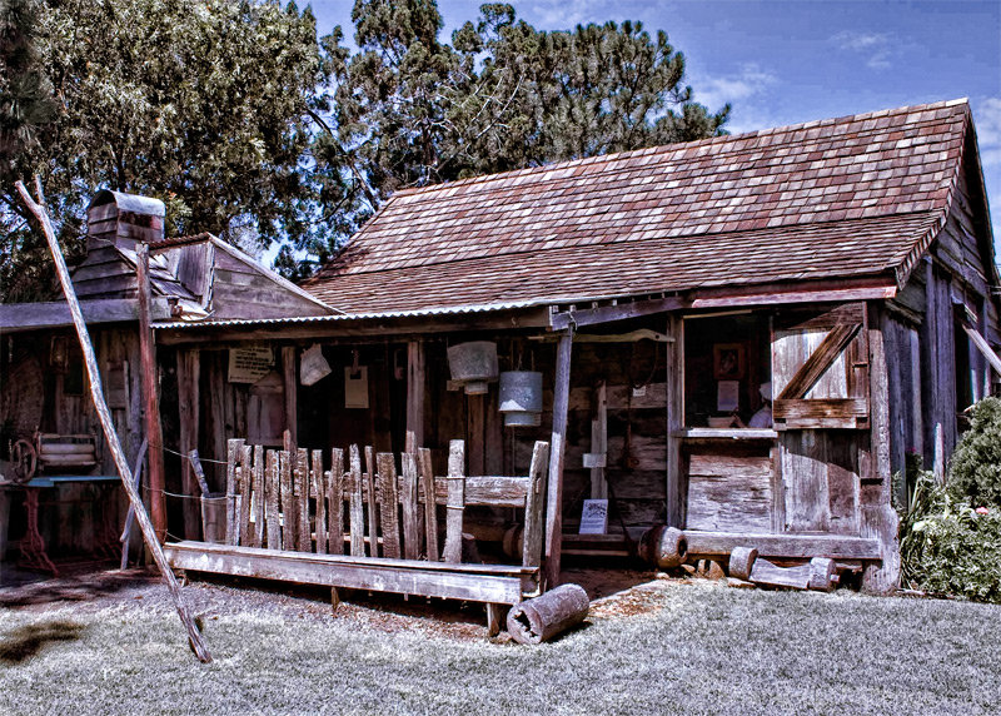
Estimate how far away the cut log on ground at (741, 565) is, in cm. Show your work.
Edge pixels: (746, 547), (737, 579)
Real size: about 29.7 cm
Size in the image = sqrt((746 - 737)^2 + (579 - 547)^2) = 33 px
Focal length: about 920 px
Depth = focal length * real size / size in the image = 920 * 29.7 / 33 = 828.0 cm
